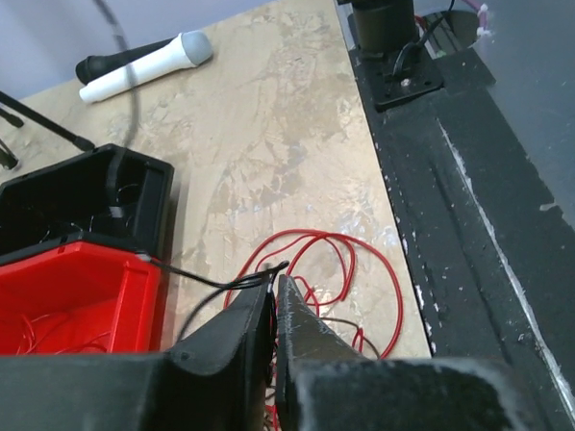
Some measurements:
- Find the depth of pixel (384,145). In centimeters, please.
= 35.6
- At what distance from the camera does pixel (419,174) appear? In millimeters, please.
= 322
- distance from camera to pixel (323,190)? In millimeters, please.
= 352
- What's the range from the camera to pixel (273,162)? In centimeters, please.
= 39.8
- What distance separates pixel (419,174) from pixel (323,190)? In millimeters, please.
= 87
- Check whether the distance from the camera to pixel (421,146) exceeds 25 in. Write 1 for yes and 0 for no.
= 0
